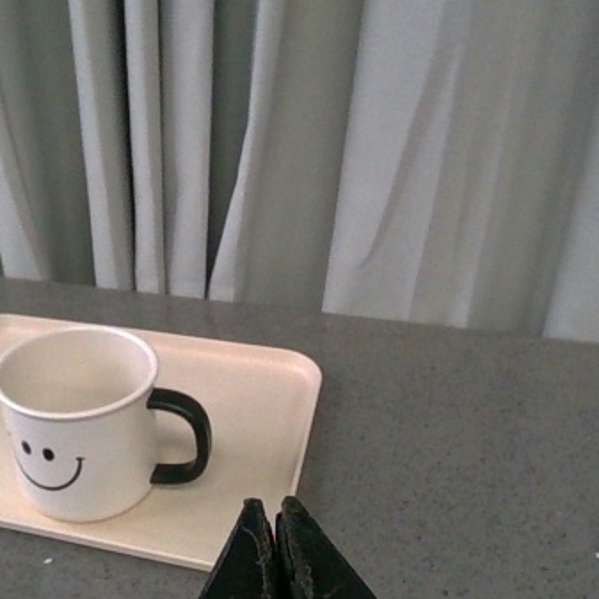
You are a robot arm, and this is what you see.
### Determine whether the mug is narrower than 5.6 cm. Reply YES or NO.
NO

